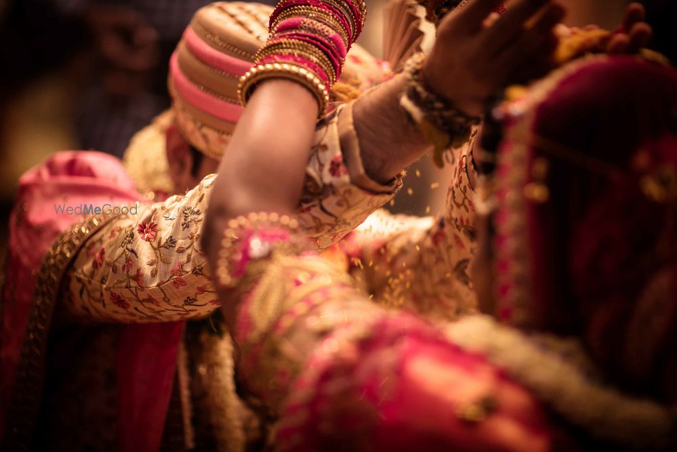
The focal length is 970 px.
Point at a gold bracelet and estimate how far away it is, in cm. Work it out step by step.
Position in the image: (434, 113)
Edge pixels: (405, 64), (455, 146)
Span in pixels = √((455 - 405)² + (146 - 64)²) = 96 px
True span ≈ 7.4 cm
Distance = focal length · true span / span in pixels = 970 · 7.4 / 96 = 74.8 cm
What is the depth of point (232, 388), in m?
1.169
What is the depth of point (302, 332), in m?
0.685
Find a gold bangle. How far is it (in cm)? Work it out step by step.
Position in the image: (284, 74)
Edge pixels: (242, 76), (326, 87)
Span in pixels = √((326 - 242)² + (87 - 76)²) = 85 px
True span ≈ 6.9 cm
Distance = focal length · true span / span in pixels = 970 · 6.9 / 85 = 78.7 cm
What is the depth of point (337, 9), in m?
0.840
